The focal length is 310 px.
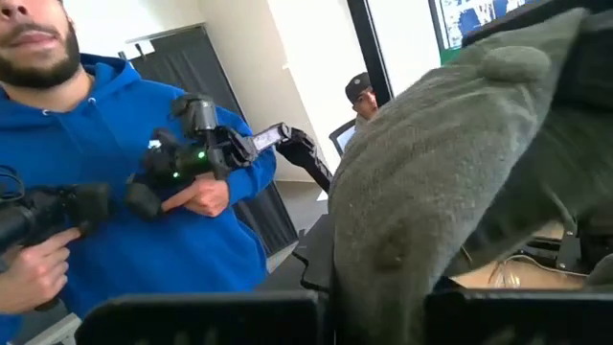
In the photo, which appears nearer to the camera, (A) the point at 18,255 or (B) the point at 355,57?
(A) the point at 18,255

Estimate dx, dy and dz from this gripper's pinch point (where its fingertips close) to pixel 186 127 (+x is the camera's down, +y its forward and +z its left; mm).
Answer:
(-95, 417, 226)

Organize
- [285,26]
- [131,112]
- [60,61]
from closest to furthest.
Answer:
[60,61], [131,112], [285,26]

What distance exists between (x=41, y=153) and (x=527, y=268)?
1.011 m

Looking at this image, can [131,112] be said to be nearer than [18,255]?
No

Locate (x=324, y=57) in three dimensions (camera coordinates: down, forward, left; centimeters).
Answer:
(-116.9, 314.3, -12.0)

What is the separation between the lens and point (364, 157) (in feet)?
0.276

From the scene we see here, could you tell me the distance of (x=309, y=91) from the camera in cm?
328.5

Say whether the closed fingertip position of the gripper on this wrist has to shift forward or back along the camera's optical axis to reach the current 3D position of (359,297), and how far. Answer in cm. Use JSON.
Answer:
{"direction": "back", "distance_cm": 3.9}

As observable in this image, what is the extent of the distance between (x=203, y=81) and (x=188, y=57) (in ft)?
0.616

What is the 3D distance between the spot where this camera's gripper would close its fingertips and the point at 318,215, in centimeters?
316.6

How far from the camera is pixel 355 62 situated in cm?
314.7

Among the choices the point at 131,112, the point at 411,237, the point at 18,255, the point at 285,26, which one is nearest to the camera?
the point at 411,237

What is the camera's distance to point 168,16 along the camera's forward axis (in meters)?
2.899

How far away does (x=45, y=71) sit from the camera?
1.753ft

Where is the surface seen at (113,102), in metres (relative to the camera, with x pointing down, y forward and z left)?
(-0.144, 0.623, 0.404)

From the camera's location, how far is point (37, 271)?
44.9 cm

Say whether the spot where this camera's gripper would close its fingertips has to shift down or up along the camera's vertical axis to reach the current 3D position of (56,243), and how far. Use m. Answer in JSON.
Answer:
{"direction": "down", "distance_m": 0.091}

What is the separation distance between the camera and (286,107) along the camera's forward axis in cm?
336.8

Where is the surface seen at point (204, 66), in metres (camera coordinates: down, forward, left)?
(-0.755, 2.188, 0.766)

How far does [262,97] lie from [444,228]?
3.499 m

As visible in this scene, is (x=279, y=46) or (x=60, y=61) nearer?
(x=60, y=61)

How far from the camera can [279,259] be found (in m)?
2.688

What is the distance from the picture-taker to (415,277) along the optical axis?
0.061m

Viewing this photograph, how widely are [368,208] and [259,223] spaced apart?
262.0 cm

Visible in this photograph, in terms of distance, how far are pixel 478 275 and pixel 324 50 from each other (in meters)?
2.829

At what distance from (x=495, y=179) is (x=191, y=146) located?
0.530 m
